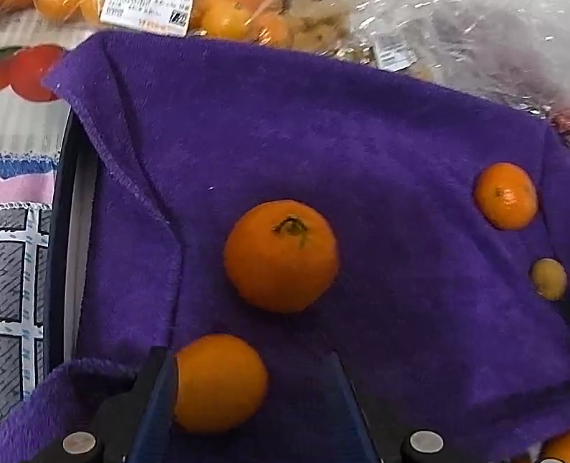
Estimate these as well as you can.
Question: So how far is the purple towel @ (331, 152) from pixel (551, 392) (cm)? Round it. Tell me briefly.
Answer: Around 19 centimetres, point to point.

Question: Are the camera and the purple towel @ (331, 152) more than 40 centimetres apart?
Answer: nope

Question: Which is nearer to us in this shot, pixel (475, 344) or pixel (102, 49)? Tell me briefly.
Answer: Pixel (102, 49), by the look of it.

Question: Where along the depth axis is pixel (384, 391), counting from the camera (cm)? Round it. Answer in a sentence.
Answer: The depth is 18 centimetres.

Question: How far back from the lens is pixel (551, 392) (cm)? Round it. Tell me briefly.
Answer: Approximately 21 centimetres.

Question: If I'm looking through this camera, how far away is pixel (69, 165) (cm)? Round it. Tell me briefly.
Answer: About 15 centimetres from the camera.

Question: Pixel (462, 213) is how far from the camera (cm)? Round it. Tell me briefly.
Answer: Maybe 25 centimetres.

